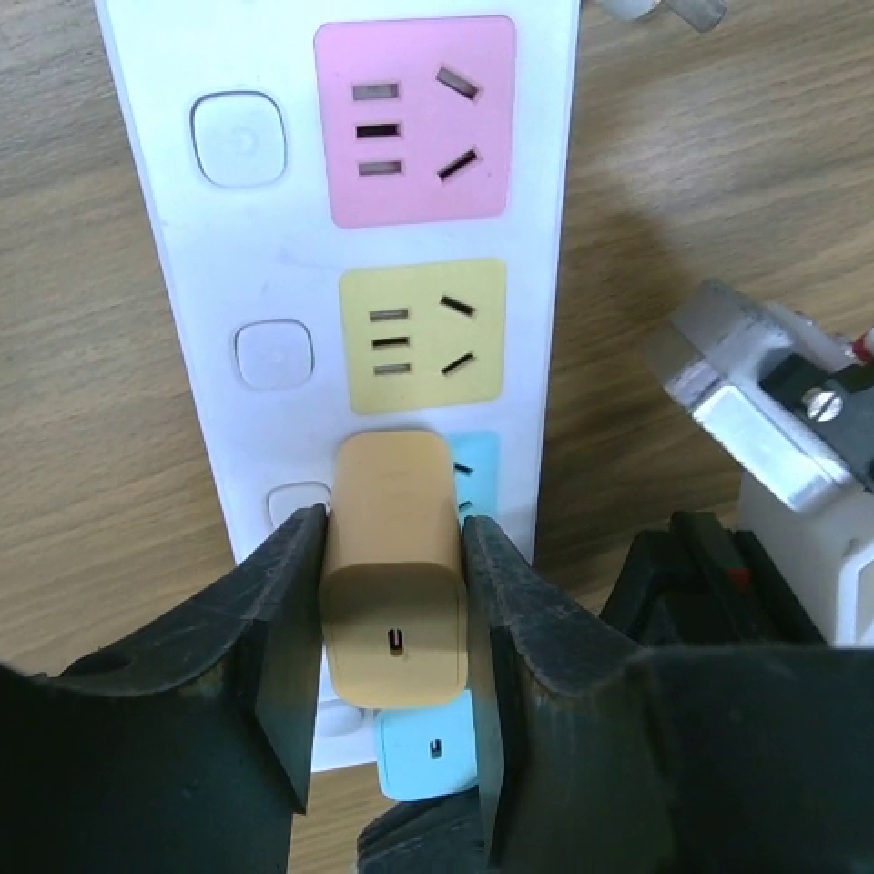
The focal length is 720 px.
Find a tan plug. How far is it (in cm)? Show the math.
Position in the image: (390, 638)
Edge pixels: (388, 431), (395, 706)
Size in pixels = √((395 - 388)² + (706 - 431)²) = 275 px
Real size ≈ 5.7 cm
Distance = focal length × real size / size in pixels = 720 × 5.7 / 275 = 14.9 cm
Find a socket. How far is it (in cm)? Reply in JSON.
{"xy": [184, 274], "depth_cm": 13.3}
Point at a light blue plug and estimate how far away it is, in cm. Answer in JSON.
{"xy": [423, 751], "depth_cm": 16.7}
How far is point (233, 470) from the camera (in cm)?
16.0
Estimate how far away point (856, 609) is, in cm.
12.9
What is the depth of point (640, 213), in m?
0.174
